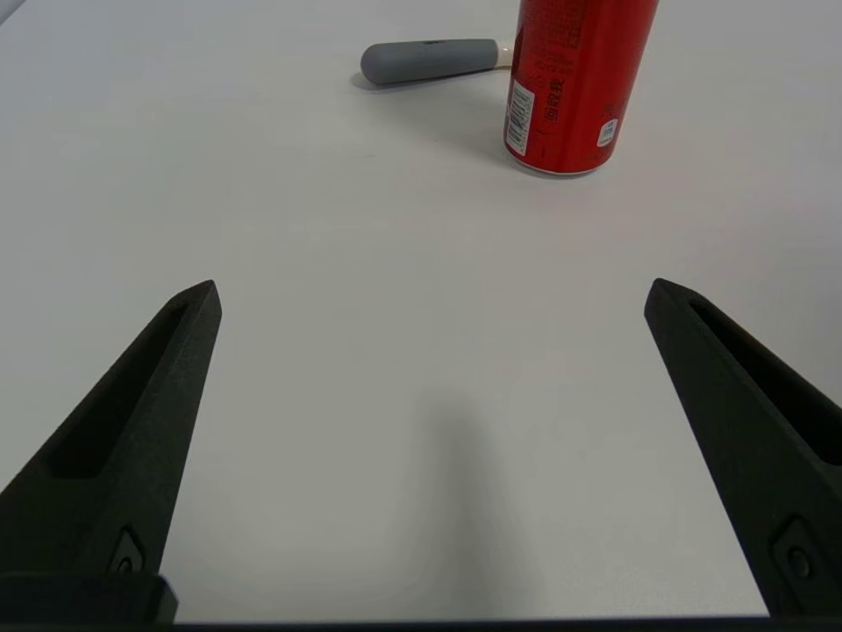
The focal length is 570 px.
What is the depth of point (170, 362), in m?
0.093
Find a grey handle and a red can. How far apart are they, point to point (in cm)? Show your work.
Grey handle: at (399, 62), depth ≈ 33.0 cm
Red can: at (582, 36), depth ≈ 23.0 cm
Difference across the image ≈ 8.3 cm
Depth difference = 33.0 − 23.0 = 10.0 cm
Total distance = √(difference across the image² + depth difference²) = √(8.3² + 10.0²) = 13.0 cm
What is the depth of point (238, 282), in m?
0.239
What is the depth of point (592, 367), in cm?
20.6
